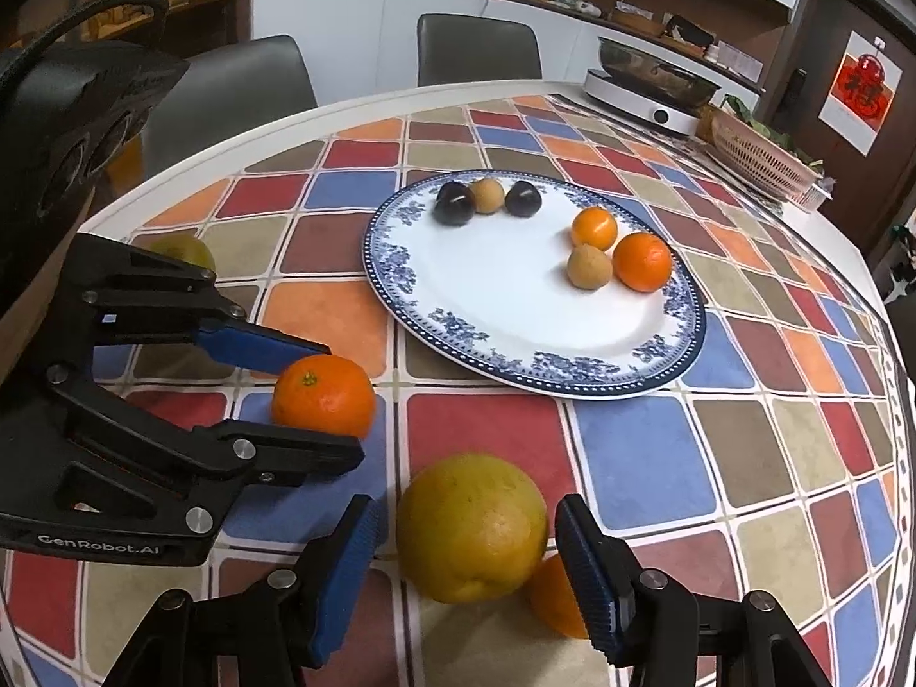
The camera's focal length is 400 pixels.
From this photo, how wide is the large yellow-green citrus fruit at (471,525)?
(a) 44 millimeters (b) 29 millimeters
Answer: (a)
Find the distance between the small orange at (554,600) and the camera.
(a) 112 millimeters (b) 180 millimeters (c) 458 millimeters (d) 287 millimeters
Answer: (a)
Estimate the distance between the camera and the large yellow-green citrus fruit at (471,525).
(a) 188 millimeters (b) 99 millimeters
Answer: (b)
